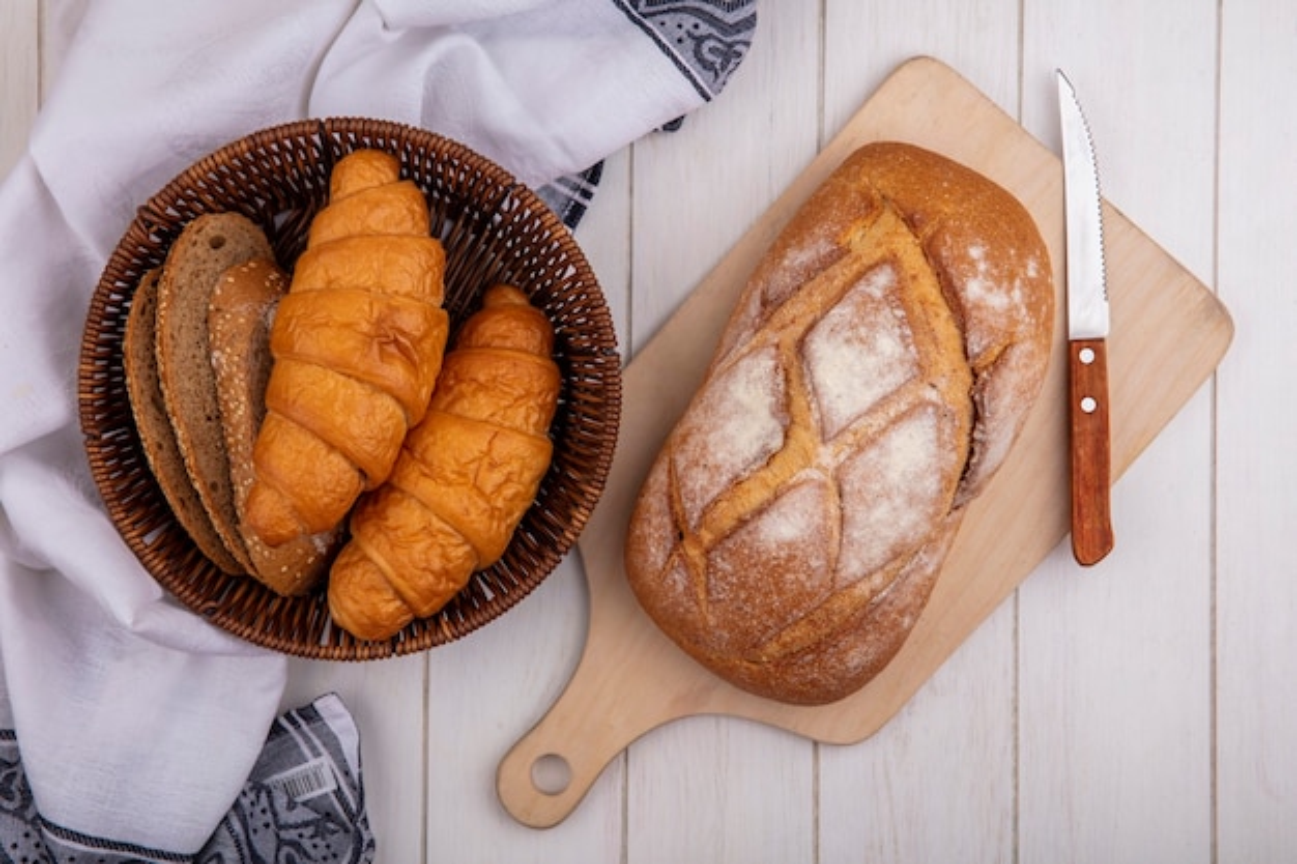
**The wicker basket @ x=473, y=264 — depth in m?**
It's about 0.805 metres away.

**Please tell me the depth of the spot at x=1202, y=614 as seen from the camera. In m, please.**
Roughly 0.867 metres.

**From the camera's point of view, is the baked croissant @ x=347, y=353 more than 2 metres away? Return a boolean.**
False

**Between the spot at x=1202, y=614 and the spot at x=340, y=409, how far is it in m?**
0.434 metres or so.

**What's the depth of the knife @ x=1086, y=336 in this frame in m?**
Approximately 0.818 metres.

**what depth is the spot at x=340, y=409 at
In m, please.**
About 0.705 metres.

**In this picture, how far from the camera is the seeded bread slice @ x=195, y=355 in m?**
It's about 0.740 metres away.

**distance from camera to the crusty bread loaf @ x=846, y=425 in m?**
Around 0.749 metres.

